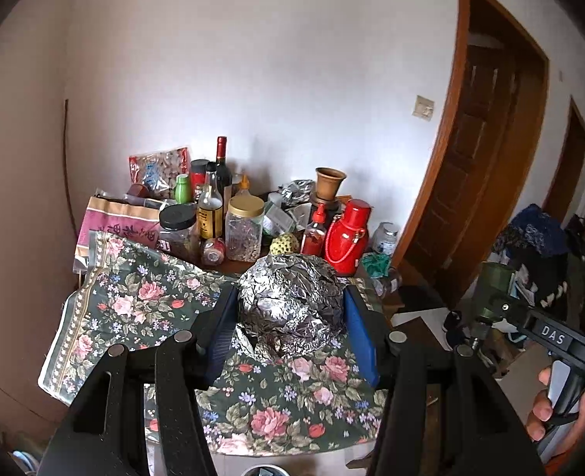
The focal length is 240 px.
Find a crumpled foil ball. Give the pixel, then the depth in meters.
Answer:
(291, 303), 0.100 meters

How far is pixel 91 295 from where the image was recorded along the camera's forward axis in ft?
1.246

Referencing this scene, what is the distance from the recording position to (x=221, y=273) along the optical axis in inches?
20.25

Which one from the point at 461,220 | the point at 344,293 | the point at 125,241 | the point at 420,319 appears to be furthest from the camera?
the point at 461,220

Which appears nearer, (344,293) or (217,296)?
(344,293)

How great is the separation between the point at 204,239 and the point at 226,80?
1.613 ft

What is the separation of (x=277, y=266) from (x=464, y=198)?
5.807ft

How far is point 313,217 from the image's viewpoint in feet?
1.962

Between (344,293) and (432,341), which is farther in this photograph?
(432,341)

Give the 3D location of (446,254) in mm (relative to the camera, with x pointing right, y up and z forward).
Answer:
(1184, -138, 1558)

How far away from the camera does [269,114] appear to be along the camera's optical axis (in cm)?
68.4

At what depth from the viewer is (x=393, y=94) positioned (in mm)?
661

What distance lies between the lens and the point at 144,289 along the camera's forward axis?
1.507 ft

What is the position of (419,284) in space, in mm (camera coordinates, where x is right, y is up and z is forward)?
(1032, -380, 1719)

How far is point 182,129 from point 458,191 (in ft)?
5.646

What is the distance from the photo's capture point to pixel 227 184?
2.057ft

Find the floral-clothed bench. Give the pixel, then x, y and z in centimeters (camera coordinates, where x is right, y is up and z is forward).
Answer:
(135,303), at (-34.4, -14.7, 42.9)

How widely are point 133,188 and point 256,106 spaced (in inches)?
19.00

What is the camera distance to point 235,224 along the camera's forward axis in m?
0.555
